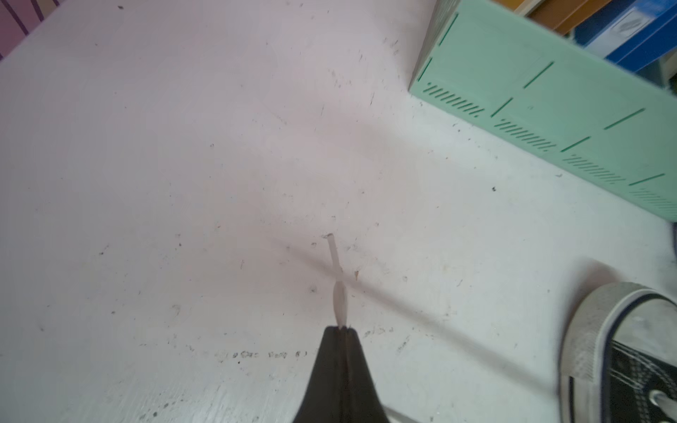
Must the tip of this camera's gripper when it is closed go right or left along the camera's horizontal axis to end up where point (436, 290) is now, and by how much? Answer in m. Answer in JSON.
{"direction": "right", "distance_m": 0.077}

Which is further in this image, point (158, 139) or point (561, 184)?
point (561, 184)

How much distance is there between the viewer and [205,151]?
0.615 feet

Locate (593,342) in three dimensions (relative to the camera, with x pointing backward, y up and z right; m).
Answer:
(-0.176, -0.094, 0.189)

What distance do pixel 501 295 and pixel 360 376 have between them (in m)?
0.18

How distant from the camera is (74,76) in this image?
0.609 feet

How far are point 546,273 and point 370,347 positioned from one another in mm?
172

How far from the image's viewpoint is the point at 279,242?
0.584 ft

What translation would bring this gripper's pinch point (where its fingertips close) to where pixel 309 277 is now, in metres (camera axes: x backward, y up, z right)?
(-0.079, 0.002, -0.022)

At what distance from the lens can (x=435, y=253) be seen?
19.7cm

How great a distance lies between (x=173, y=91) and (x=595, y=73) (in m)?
0.33

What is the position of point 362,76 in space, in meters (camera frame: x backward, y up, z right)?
(-0.236, 0.122, 0.023)

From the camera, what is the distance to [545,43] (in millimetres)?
166

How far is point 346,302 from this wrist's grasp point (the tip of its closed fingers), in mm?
79

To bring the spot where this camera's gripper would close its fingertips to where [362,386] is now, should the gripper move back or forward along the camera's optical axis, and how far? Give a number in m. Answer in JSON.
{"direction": "back", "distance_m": 0.031}

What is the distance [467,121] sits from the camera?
0.800 ft

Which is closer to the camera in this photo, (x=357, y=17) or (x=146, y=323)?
(x=146, y=323)

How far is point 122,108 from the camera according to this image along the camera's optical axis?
0.18m

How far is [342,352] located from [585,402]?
0.699ft

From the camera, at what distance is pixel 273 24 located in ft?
0.77

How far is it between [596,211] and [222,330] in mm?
360

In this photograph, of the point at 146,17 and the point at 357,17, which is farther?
the point at 357,17

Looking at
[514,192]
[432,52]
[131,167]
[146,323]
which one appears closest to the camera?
[146,323]

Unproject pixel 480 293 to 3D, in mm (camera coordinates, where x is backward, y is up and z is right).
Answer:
(-195, -66, 116)

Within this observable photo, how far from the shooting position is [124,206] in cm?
16.6

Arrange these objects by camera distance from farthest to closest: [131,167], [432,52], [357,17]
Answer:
[357,17]
[432,52]
[131,167]

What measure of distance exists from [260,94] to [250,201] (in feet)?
0.31
